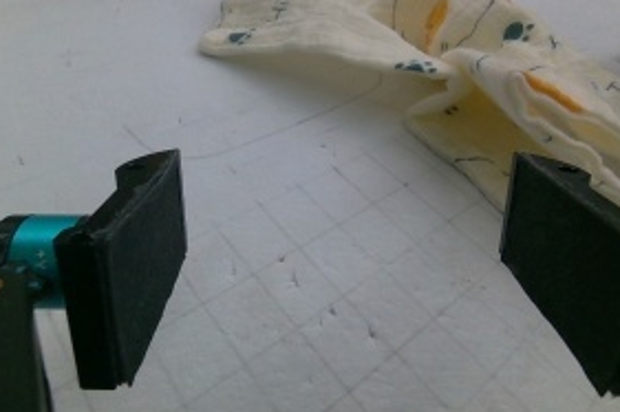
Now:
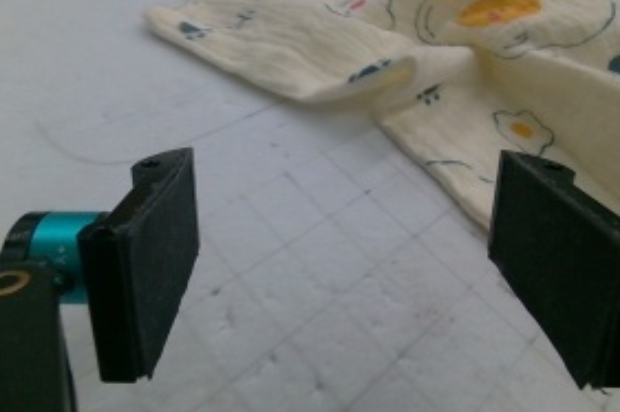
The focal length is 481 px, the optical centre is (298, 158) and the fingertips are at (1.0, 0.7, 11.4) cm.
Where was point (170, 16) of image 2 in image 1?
[219, 35]
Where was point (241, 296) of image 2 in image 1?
[303, 263]
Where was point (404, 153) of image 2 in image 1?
[435, 153]
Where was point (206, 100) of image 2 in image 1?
[262, 109]
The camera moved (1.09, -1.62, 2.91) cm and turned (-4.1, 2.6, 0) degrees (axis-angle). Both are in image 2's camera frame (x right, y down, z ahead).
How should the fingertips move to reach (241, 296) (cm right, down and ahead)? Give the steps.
In image 1: (303, 263)
Lens distortion: small
Corrected for the turn = (303, 263) rotated by (4.1, -2.6, 0) degrees = (281, 227)
Shift in y = 227 - 296 = -69 px
Pixels from centre = 227 - 158 = 69 px
Depth = (focal length · move down - pixels from centre · move ahead) / shift = (481 · (-1.62) - 69 · 2.91) / (-69) = (-779.22 - 200.79) / (-69) = -980.01 / (-69) = 14.2 cm
Right of the camera = (x - centre x) · depth / focal length = (241 - 298) · 14.2 / 481 = -1.7 cm
Down from the camera = (y - centre y) · depth / focal length = (296 - 158) · 14.2 / 481 = 4.1 cm
Offset = (right, down, depth) - fingertips = (-1.7, 4.1, 14.2) - (1.0, 0.7, 11.4) = (-2.7, 3.4, 2.8) cm
Between the fingers? no
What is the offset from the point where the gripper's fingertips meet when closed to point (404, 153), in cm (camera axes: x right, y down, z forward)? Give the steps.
In image 1: (435, 153)
Lens distortion: small
Corrected for the turn = (435, 153) rotated by (4.1, -2.6, 0) degrees = (412, 119)
Shift in y = 119 - 153 = -34 px
Pixels from centre = 119 - 158 = -39 px
Depth = (focal length · move down - pixels from centre · move ahead) / shift = (481 · (-1.62) - (-39) · 2.91) / (-34) = (-779.22 - (-113.49)) / (-34) = -665.73 / (-34) = 19.6 cm
Right of the camera = (x - centre x) · depth / focal length = (404 - 298) · 19.6 / 481 = 4.3 cm
Down from the camera = (y - centre y) · depth / focal length = (153 - 158) · 19.6 / 481 = -0.2 cm
Offset = (right, down, depth) - fingertips = (4.3, -0.2, 19.6) - (1.0, 0.7, 11.4) = (3.3, -0.9, 8.2) cm
Between the fingers? no
